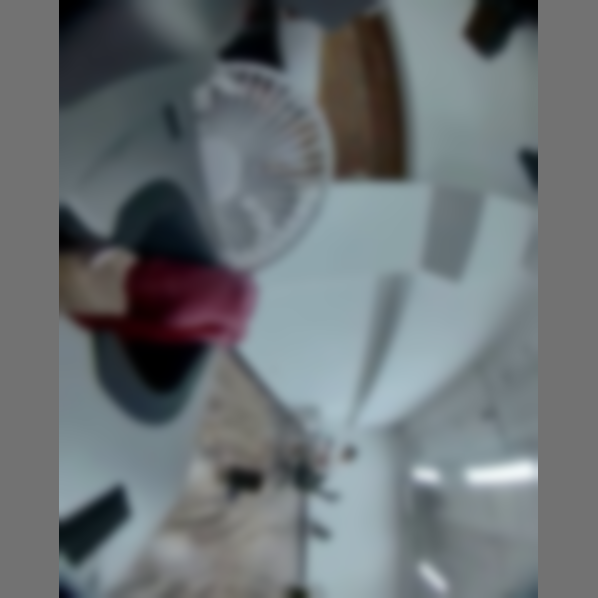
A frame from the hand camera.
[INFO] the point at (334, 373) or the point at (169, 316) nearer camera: the point at (169, 316)
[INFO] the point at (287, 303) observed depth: 3.7 feet
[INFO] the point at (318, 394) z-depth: 7.1 feet
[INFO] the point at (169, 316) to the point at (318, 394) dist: 8.3 feet
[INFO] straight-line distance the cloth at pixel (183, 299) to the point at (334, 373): 6.3 feet
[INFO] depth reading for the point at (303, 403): 8.0 feet
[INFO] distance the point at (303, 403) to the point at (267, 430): 2.4 feet
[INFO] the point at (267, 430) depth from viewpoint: 6.5 feet
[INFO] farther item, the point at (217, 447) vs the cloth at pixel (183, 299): the point at (217, 447)
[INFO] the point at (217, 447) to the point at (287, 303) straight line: 4.4 feet
